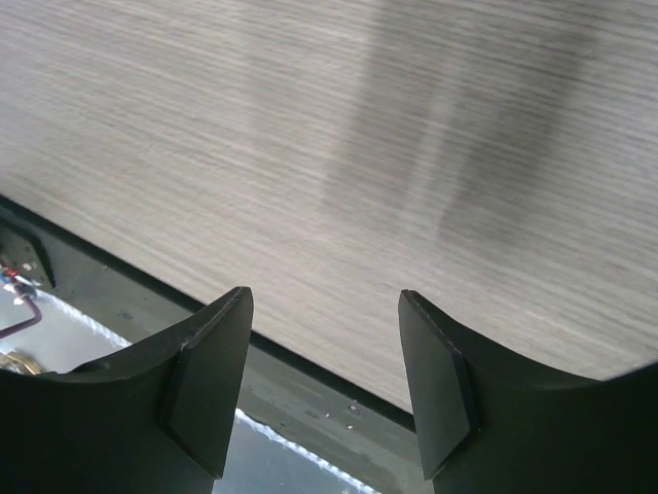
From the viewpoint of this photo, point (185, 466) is 8.3 cm away.
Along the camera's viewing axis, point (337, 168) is 17.0 cm out.
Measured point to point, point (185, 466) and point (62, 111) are 23.8 cm apart.
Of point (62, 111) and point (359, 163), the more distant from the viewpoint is point (62, 111).
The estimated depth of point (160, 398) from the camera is 6.9 cm.
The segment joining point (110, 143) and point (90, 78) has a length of 3.7 cm.
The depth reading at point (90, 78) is 21.0 cm.
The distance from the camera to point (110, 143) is 23.4 cm.
